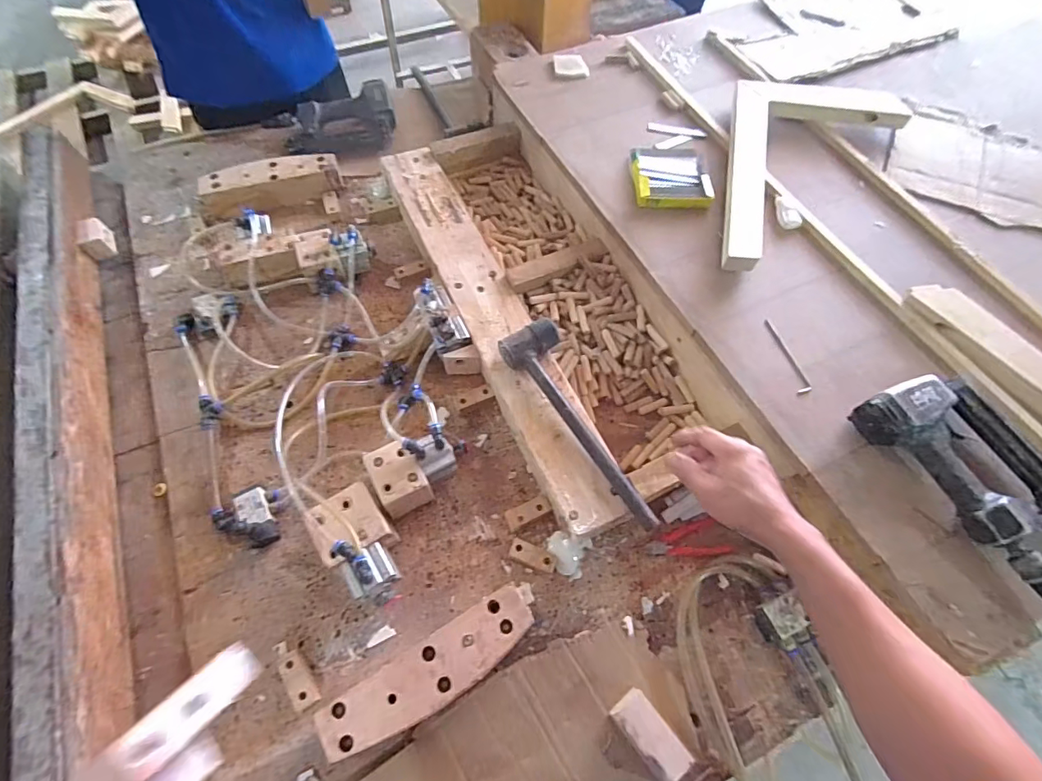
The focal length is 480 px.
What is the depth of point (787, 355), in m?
0.676
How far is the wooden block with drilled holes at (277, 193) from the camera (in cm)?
93.3
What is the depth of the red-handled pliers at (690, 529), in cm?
67.3
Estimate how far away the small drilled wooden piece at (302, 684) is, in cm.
57.3
